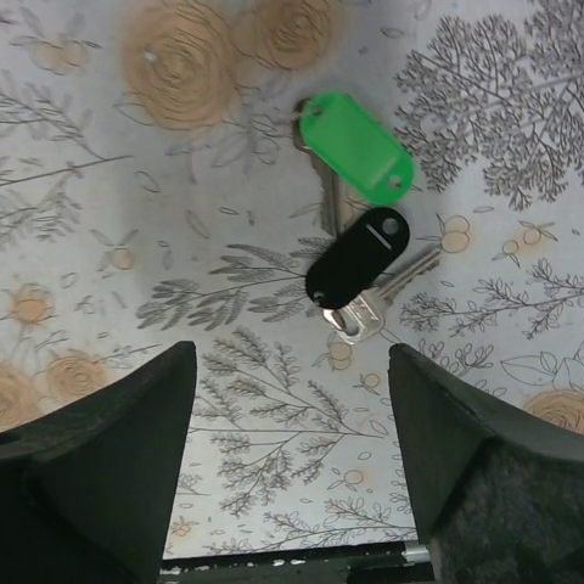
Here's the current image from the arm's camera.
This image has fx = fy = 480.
Can you estimate how wide the small black tag at (371, 243) actually is? Answer: 2.2 cm.
longest dimension the green key at (340, 130) Answer: 4.8 cm.
Jaw opening for the green key at (340, 130)? Answer: 2.2 cm.
What's the span of the small black tag at (371, 243) along its longest direction? Answer: 4.8 cm.
